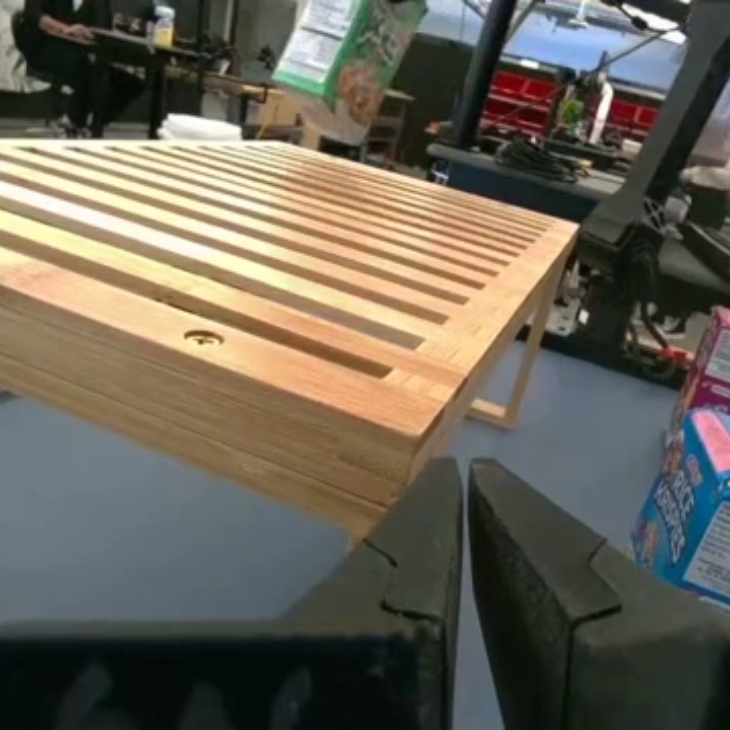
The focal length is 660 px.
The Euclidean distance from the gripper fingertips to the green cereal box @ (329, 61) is 14.4 inches.
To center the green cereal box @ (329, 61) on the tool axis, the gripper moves 2.3 inches left and 3.8 inches up.
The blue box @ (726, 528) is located 7.3 inches from the end effector's fingertips.
